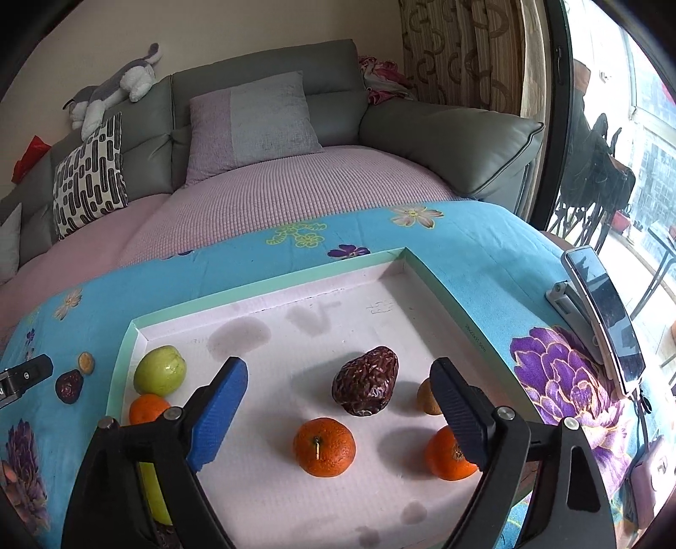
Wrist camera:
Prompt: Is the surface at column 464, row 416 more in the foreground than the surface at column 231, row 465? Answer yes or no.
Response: Yes.

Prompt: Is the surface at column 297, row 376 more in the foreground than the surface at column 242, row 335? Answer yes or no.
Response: Yes.

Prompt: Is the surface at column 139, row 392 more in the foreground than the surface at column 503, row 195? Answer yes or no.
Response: Yes.

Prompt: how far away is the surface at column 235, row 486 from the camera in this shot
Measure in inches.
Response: 4.8 inches.

